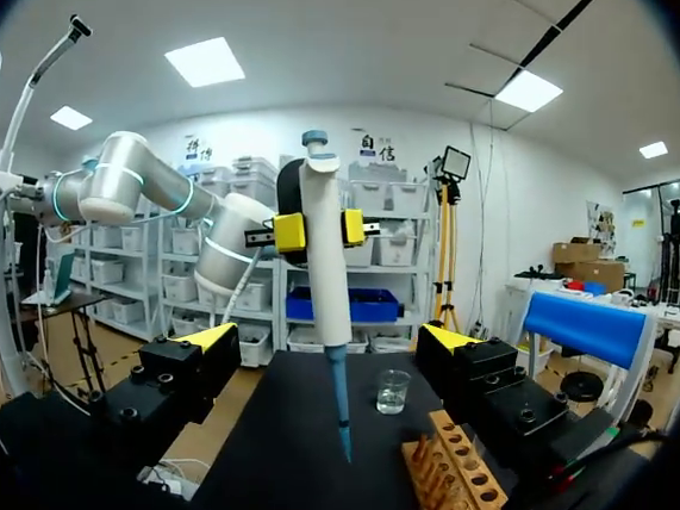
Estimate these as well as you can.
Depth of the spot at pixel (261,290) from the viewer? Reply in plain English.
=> The spot at pixel (261,290) sits 1.93 m from the camera.
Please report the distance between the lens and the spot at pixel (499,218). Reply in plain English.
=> Measured from the camera, the spot at pixel (499,218) is 2.47 m away.
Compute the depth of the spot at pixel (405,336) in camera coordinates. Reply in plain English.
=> The photo places the spot at pixel (405,336) at a depth of 2.32 m.
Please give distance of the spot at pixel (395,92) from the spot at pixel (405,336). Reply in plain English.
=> distance from the spot at pixel (395,92) to the spot at pixel (405,336) is roughly 2.42 m
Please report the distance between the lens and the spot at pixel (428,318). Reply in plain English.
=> As far as I can tell, the spot at pixel (428,318) is 1.91 m from the camera.
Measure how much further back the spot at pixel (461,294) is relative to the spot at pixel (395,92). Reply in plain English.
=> With the spot at pixel (395,92) set to zero depth, the spot at pixel (461,294) sits at 0.37 m.
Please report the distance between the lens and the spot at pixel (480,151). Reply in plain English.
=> The photo places the spot at pixel (480,151) at a depth of 2.43 m.
